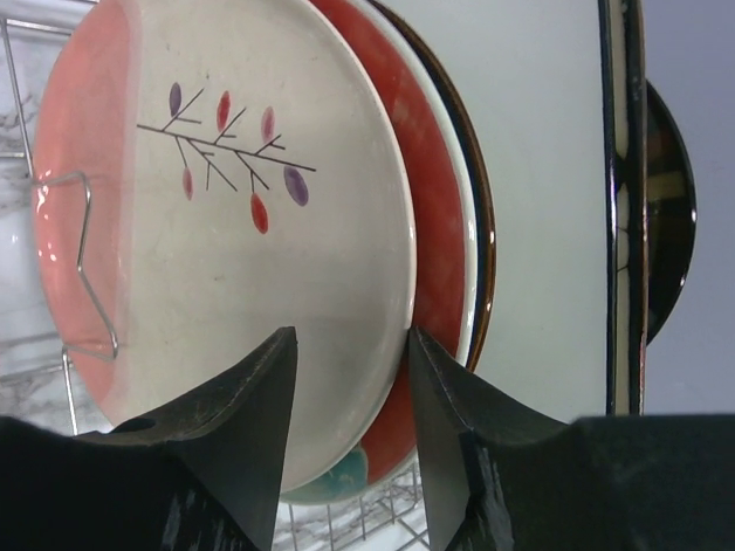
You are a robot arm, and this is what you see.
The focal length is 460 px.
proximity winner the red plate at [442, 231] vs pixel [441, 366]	Pixel [441, 366].
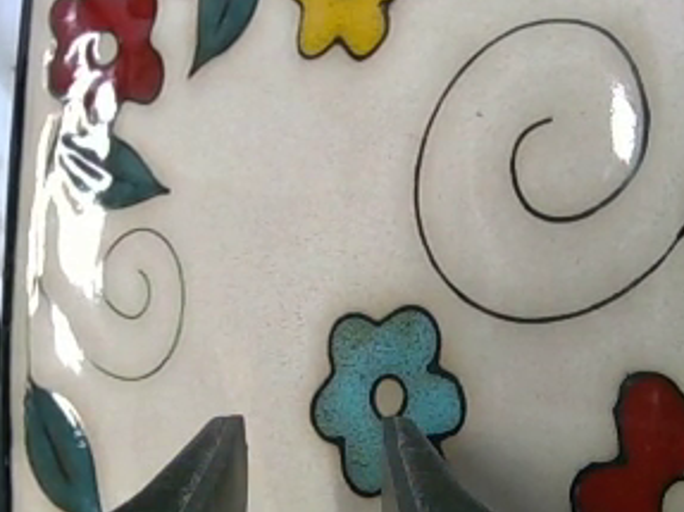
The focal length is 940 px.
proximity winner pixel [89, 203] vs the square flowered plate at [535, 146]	The square flowered plate at [535, 146].
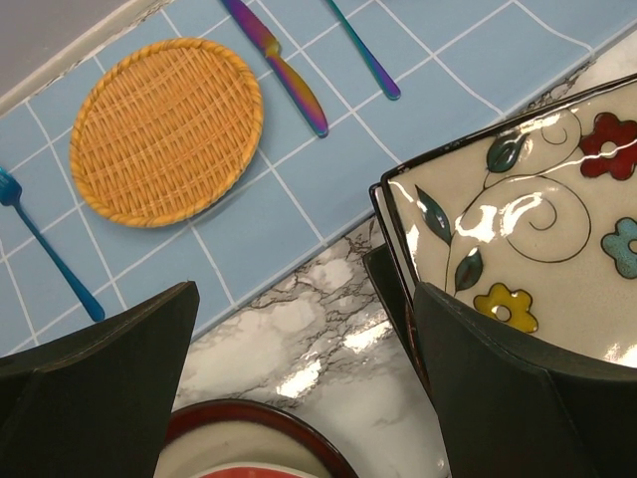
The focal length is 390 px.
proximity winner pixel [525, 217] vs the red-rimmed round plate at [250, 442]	Pixel [525, 217].
